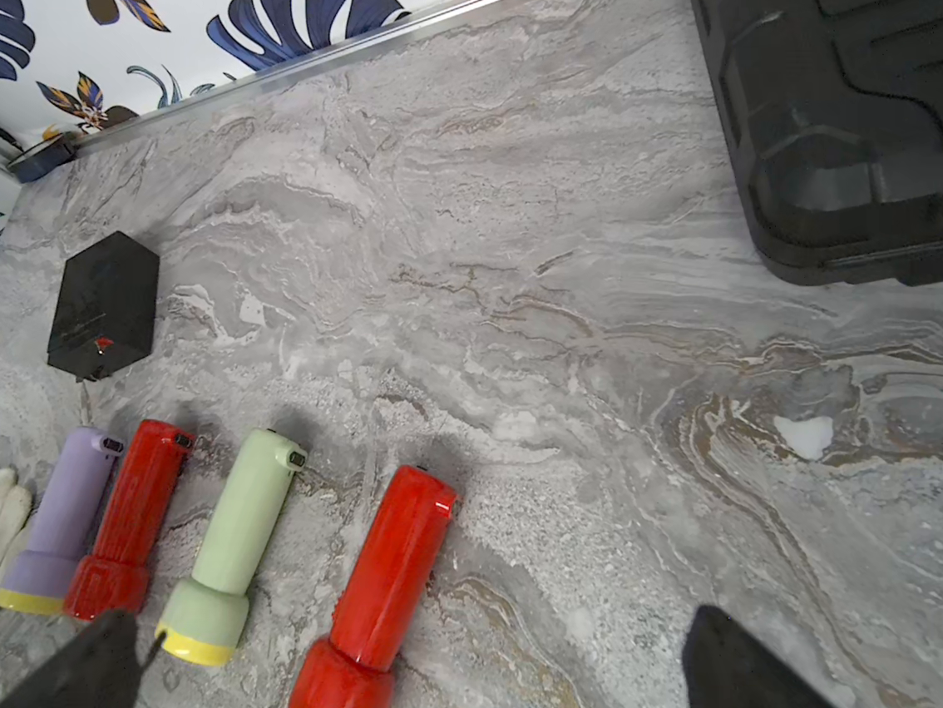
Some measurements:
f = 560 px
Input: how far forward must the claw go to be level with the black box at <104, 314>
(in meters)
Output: The black box at <104, 314> is 0.338 m ahead.
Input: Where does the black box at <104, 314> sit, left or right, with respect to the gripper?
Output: Left, as far as I can tell.
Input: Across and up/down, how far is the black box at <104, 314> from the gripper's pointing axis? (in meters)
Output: Shift 0.252 m left and 0.105 m down.
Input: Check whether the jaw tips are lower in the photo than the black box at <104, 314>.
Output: Yes.
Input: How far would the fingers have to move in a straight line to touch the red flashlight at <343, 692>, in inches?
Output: It's 7.7 in.
